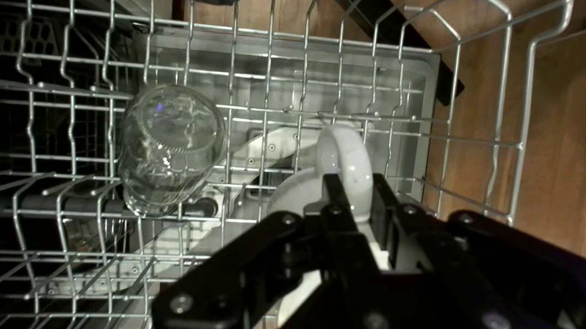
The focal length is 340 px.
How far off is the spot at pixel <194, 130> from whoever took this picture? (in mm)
262 mm

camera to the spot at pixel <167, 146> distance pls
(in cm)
25.1 cm

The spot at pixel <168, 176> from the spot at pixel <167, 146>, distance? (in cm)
2.5 cm

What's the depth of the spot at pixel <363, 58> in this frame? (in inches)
30.2 in

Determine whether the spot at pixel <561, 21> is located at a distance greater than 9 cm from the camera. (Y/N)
Y

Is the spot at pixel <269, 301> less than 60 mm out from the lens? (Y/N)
N

